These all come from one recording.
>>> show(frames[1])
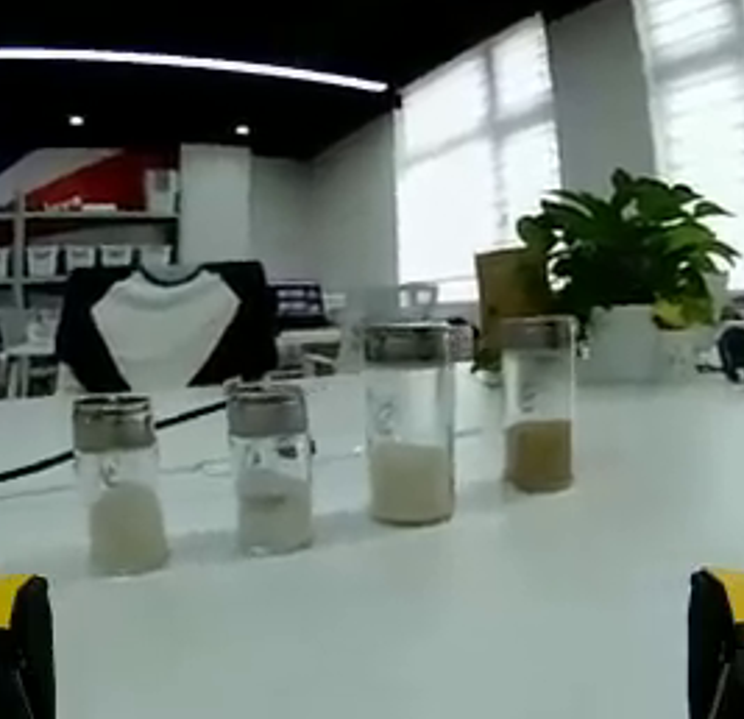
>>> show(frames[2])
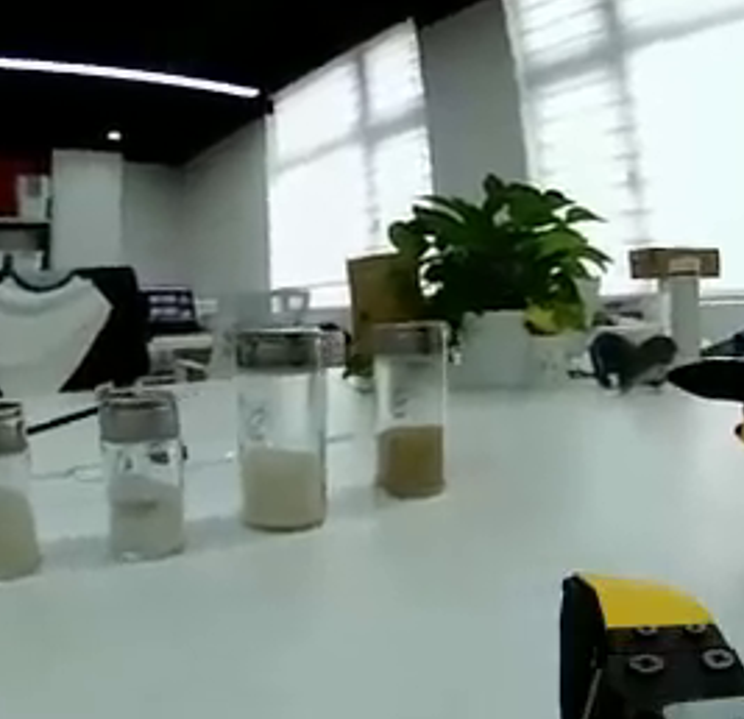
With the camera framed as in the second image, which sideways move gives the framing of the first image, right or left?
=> Left
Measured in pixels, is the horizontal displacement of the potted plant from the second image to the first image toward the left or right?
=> Right
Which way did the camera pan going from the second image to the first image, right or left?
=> Left
